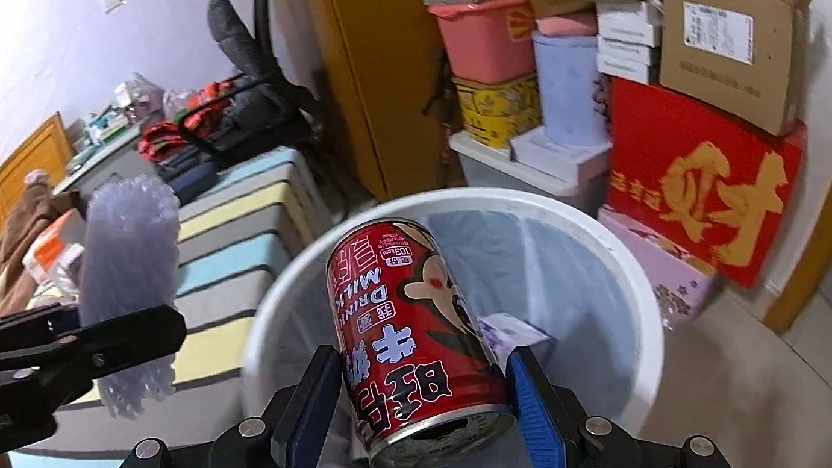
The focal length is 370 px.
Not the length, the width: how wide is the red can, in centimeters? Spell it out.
four centimetres
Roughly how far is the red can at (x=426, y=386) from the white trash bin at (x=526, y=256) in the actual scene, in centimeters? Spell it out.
twenty centimetres
